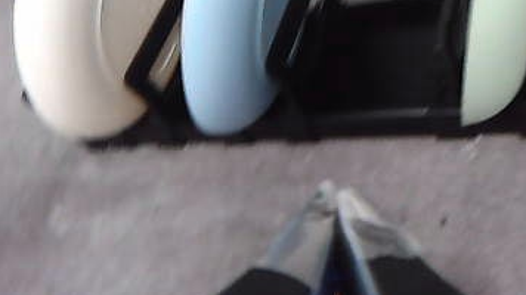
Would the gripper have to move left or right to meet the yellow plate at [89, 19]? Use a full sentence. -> Measured against the claw, the yellow plate at [89, 19] lies left.
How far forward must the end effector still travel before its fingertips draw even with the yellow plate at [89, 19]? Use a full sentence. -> In the gripper's forward direction, the gap from the tips to the yellow plate at [89, 19] measures 29.1 cm.
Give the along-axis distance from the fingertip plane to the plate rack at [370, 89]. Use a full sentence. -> The along-axis distance from the fingertips to the plate rack at [370, 89] works out to 30.6 cm.
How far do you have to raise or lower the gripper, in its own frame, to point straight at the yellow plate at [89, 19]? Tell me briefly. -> Go 4.6 cm down.
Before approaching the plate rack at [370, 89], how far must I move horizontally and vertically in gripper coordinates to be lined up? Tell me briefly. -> Shift 2.3 cm right and 9.9 cm down.
